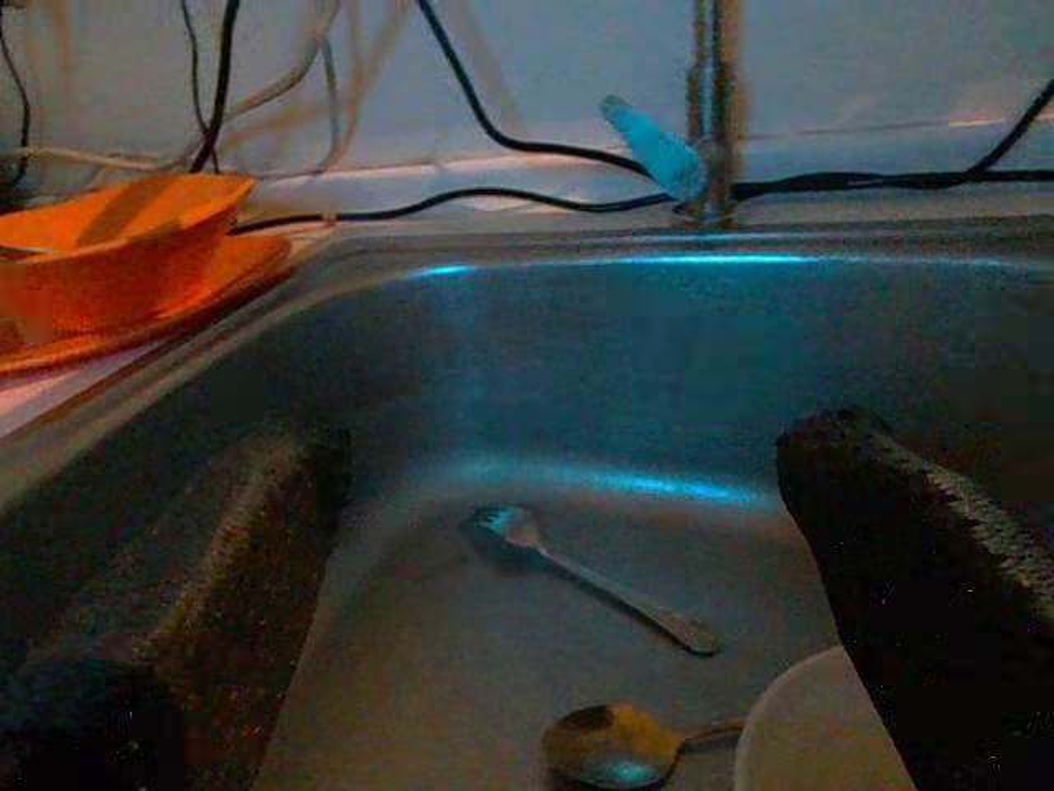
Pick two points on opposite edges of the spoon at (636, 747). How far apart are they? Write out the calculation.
Real span ≈ 8.1 cm
Edges: (542, 747), (707, 747)
Span in pixels = 707 − 542 = 165 px
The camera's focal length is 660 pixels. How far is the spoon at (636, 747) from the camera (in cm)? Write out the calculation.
Depth = focal length × real span ÷ span in pixels = 660 × 8.1 ÷ 165 = 32.4 cm
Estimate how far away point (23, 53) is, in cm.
58.1
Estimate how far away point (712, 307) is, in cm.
38.7
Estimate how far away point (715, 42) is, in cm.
36.8
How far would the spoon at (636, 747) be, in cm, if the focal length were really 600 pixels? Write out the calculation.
Depth = focal length × real span ÷ span in pixels = 600 × 8.1 ÷ 165 = 29.5 cm
